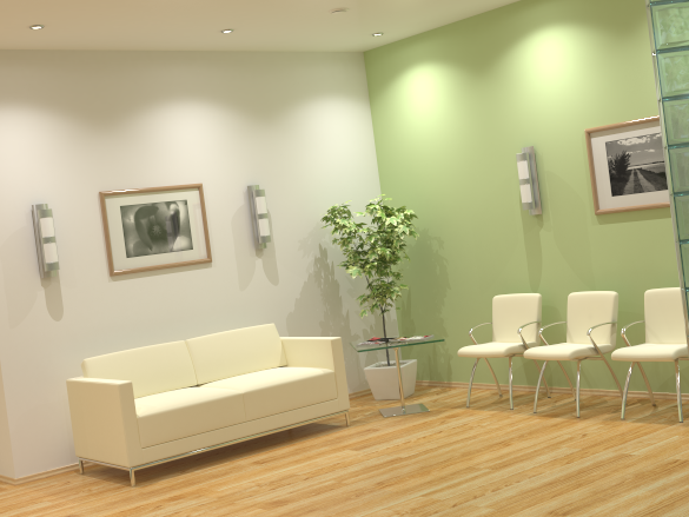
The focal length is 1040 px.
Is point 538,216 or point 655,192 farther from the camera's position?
point 538,216

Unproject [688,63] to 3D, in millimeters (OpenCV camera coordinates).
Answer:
(1426, -813, 4403)

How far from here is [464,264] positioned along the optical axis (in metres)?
9.71

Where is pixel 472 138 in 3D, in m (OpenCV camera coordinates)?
(1.15, -1.08, 9.45)

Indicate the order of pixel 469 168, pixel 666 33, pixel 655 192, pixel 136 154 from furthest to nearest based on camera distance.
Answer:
pixel 469 168, pixel 136 154, pixel 655 192, pixel 666 33

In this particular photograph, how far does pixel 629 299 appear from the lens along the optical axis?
840cm

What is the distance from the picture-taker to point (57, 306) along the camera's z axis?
8181mm

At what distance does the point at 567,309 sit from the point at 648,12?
15.5 ft

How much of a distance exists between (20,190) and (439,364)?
431cm

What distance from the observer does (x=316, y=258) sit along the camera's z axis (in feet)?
32.4

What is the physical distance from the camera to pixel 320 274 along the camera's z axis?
32.5ft

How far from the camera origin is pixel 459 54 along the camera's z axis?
9455 mm

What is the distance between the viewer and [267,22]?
27.5 feet

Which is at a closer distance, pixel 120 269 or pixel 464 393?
pixel 120 269

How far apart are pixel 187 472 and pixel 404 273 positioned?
3.53 metres

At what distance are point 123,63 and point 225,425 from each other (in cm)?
316

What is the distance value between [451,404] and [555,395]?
2.88ft

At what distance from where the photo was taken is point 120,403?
7.34m

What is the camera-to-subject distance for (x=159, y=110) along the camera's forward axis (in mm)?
8879

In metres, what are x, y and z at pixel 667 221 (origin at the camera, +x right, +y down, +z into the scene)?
(2.45, -0.28, 8.06)

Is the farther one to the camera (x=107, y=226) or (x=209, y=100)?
(x=209, y=100)

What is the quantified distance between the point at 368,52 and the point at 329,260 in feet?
7.01

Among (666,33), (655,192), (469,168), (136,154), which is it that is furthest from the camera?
(469,168)
